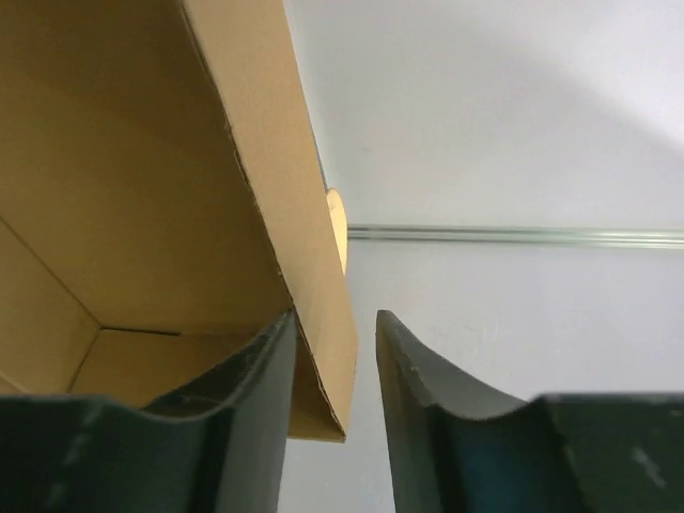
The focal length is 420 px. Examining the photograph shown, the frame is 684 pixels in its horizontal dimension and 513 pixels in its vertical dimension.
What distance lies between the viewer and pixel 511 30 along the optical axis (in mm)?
576

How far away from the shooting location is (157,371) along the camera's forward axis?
26.7 centimetres

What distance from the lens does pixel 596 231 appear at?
0.830 metres

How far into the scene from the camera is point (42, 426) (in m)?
0.032

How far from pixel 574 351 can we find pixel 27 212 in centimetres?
76.4

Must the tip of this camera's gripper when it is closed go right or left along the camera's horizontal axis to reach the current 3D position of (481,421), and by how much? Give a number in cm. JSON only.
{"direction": "right", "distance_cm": 1.6}

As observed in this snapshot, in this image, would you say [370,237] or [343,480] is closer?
[343,480]

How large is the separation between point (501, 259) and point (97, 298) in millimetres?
753

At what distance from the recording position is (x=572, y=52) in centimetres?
58.4

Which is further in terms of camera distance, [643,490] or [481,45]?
[481,45]

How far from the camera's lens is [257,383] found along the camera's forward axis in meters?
0.082

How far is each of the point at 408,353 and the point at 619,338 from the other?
0.768m

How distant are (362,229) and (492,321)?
339mm

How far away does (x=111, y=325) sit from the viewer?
290mm

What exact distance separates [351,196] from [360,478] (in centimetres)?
53.0

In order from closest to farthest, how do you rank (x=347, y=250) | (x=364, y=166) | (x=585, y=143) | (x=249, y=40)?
(x=249, y=40), (x=585, y=143), (x=364, y=166), (x=347, y=250)

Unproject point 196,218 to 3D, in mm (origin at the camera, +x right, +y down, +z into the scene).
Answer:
(-66, -18, 190)

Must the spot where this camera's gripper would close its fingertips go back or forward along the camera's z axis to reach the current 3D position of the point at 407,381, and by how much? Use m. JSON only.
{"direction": "back", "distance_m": 0.066}

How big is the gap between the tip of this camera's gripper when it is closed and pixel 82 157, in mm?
128

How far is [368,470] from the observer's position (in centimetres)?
63.2

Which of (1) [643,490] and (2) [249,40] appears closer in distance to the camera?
(1) [643,490]

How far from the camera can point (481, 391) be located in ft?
0.246

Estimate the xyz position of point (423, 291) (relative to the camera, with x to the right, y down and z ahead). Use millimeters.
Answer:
(165, 66, 825)

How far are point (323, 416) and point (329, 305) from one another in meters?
0.063

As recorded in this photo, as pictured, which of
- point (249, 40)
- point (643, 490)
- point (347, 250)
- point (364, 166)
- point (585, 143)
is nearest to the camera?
point (643, 490)

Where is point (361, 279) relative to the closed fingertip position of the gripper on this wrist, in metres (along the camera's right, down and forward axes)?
(0.046, 0.024, 0.717)

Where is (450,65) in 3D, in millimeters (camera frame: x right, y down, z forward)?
(167, -292, 630)
